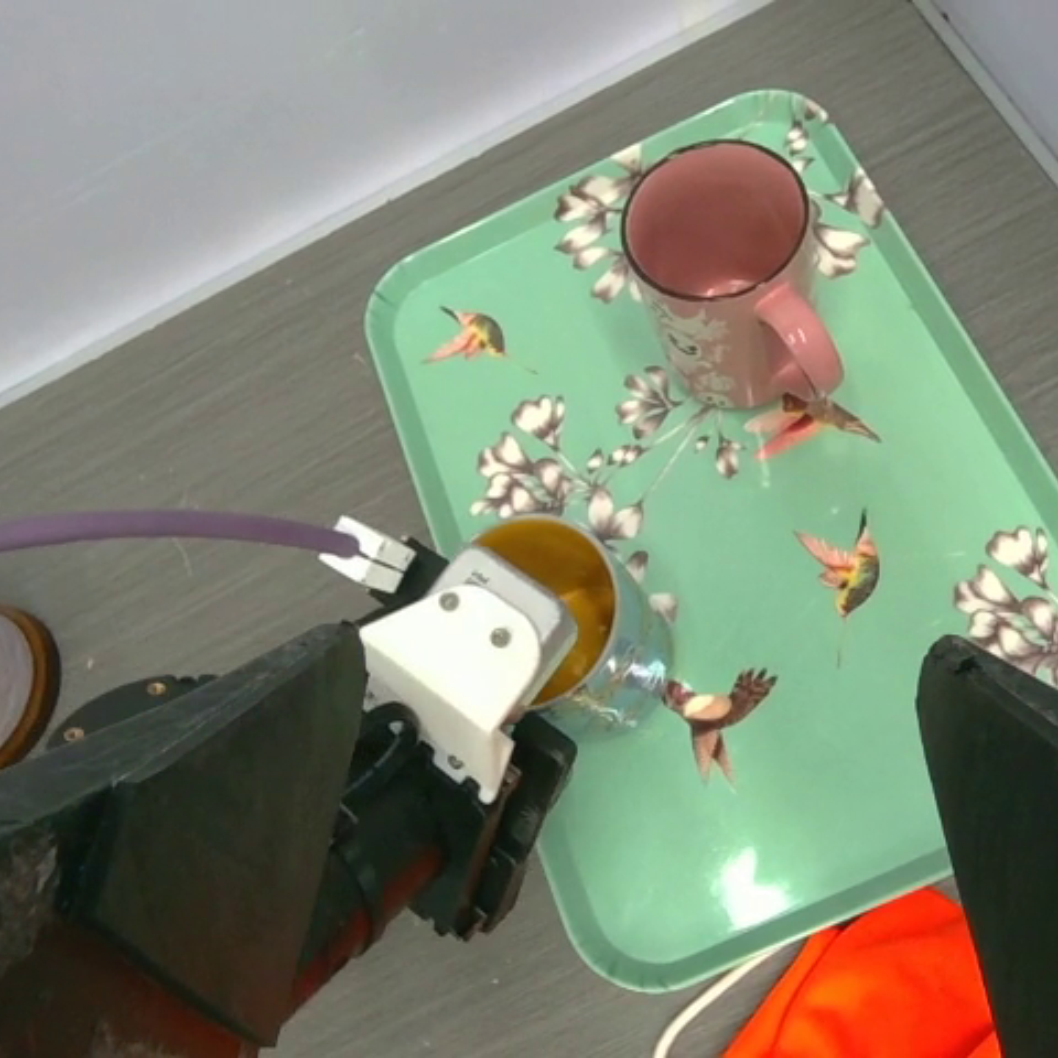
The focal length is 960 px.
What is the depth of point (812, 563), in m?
0.496
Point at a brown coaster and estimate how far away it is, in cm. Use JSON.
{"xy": [45, 684], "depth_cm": 56.3}
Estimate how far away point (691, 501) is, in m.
0.520
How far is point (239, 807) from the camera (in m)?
0.105
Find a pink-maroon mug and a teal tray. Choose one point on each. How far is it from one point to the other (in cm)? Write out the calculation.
Pink-maroon mug: pixel (721, 208), depth ≈ 46.2 cm
Teal tray: pixel (702, 869), depth ≈ 46.2 cm
Gap across the image ≈ 32.1 cm
Depth gap = 46.2 - 46.2 = 0.0 cm
Distance = √(gap across the image² + depth gap²) = √(32.1² + 0.0²) = 32.1 cm
